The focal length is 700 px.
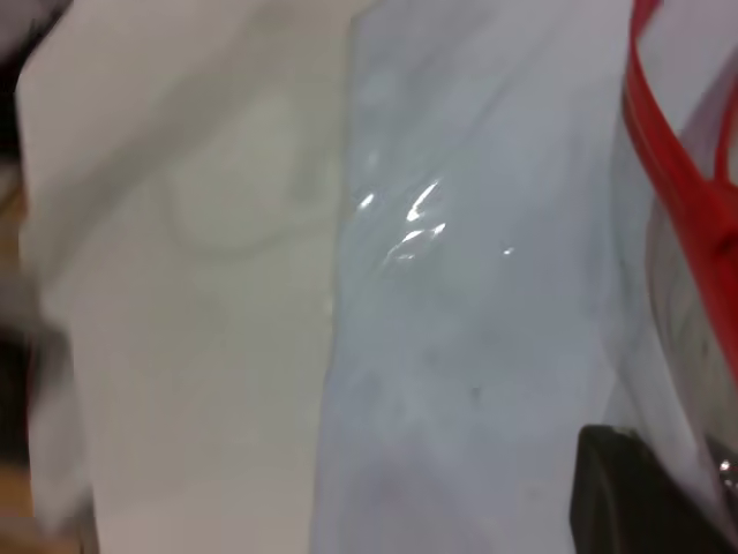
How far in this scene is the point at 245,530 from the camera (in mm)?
283

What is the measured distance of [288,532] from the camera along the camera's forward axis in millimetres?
268

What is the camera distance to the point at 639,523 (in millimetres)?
93

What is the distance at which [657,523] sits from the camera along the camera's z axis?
94 mm

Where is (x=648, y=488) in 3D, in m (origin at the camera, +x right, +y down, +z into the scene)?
(0.041, 0.029, 0.101)

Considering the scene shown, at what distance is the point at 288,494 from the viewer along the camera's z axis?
275 mm

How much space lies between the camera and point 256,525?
27.9 centimetres

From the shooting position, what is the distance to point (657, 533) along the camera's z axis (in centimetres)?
9.1

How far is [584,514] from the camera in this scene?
11.0 centimetres

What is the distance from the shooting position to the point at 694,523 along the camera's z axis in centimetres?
11.6
